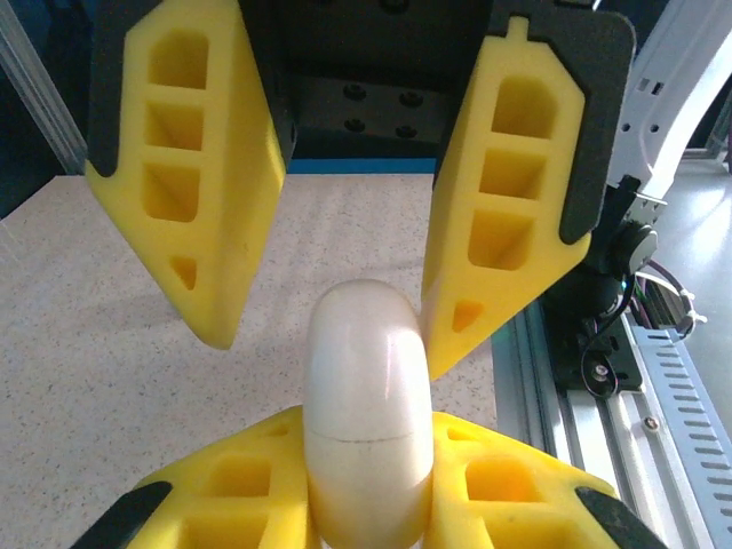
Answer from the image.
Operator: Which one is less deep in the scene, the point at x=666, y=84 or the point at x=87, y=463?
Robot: the point at x=666, y=84
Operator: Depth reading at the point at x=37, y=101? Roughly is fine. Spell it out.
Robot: seventy centimetres
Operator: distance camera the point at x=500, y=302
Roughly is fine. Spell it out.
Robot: eight centimetres
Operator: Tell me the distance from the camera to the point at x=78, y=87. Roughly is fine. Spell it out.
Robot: seventy-one centimetres
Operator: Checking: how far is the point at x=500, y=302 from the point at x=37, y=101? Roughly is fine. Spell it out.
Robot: eighty-seven centimetres
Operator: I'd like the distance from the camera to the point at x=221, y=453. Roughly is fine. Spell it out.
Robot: seven centimetres
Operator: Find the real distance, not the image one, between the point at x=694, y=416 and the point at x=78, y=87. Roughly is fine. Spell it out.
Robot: ninety centimetres
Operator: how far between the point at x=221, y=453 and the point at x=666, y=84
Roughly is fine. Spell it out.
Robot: thirty-six centimetres
